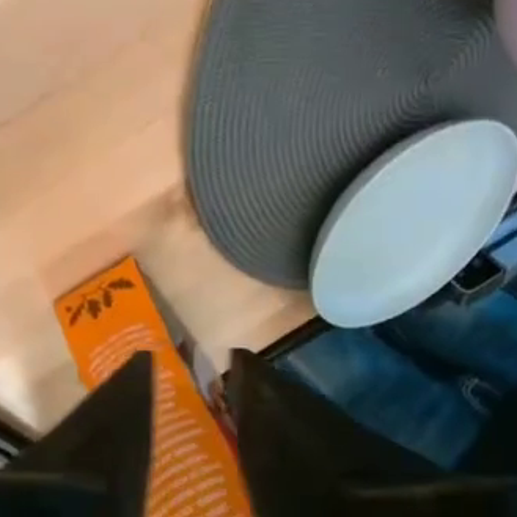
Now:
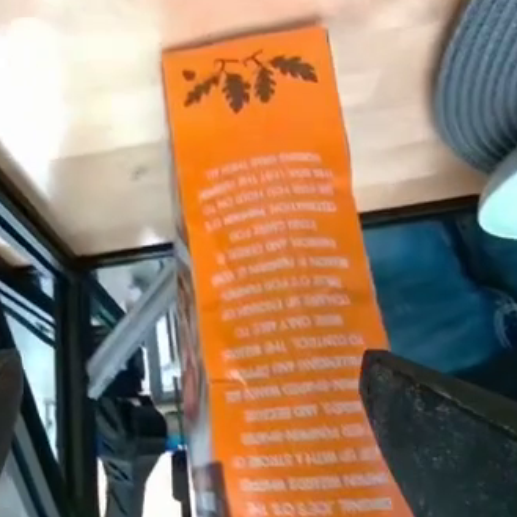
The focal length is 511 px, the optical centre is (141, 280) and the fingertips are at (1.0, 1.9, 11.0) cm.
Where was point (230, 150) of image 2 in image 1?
[97, 339]
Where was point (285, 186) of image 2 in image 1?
[127, 346]
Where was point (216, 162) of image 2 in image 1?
[92, 348]
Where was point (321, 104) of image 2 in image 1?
[139, 296]
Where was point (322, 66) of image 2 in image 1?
[135, 277]
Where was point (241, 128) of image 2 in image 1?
[100, 325]
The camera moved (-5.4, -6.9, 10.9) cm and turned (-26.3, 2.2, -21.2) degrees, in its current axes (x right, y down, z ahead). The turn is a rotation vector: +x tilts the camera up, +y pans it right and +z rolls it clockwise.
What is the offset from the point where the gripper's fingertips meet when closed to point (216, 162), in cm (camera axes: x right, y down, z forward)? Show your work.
Same point in image 1: (92, 348)
Lens distortion: small
Corrected for the turn = (92, 348) rotated by (26.3, -2.2, 21.2) degrees = (92, 84)
Disparity in x = 92 - 216 = -124 px
Pixels from centre = 92 - 141 = -49 px
Depth = (focal length * move right - pixels from centre * move ahead) / disparity = (511 * (-5.4) - (-49) * 10.9) / (-124) = (-2759.4 - (-534.1)) / (-124) = -2225.3 / (-124) = 17.9 cm
Right of the camera = (x - centre x) * depth / focal length = (216 - 141) * 17.9 / 511 = 2.6 cm
Down from the camera = (y - centre y) * depth / focal length = (162 - 280) * 17.9 / 511 = -4.1 cm
Offset = (right, down, depth) - fingertips = (2.6, -4.1, 17.9) - (1.0, 1.9, 11.0) = (1.6, -6.0, 6.9) cm
If I closed now, would that point be between the fingertips? no
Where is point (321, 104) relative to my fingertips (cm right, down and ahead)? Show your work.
Same point in image 1: (139, 296)
Lens distortion: small
Corrected for the turn = (139, 296) rotated by (26.3, -2.2, 21.2) degrees = (159, 47)
Disparity in x = 159 - 321 = -162 px
Pixels from centre = 159 - 141 = 18 px
Depth = (focal length * move right - pixels from centre * move ahead) / disparity = (511 * (-5.4) - 18 * 10.9) / (-162) = (-2759.4 - 196.2) / (-162) = -2955.6 / (-162) = 18.2 cm
Right of the camera = (x - centre x) * depth / focal length = (321 - 141) * 18.2 / 511 = 6.4 cm
Down from the camera = (y - centre y) * depth / focal length = (104 - 280) * 18.2 / 511 = -6.3 cm
Offset = (right, down, depth) - fingertips = (6.4, -6.3, 18.2) - (1.0, 1.9, 11.0) = (5.4, -8.2, 7.2) cm
If I closed now, would that point be between the fingertips? no
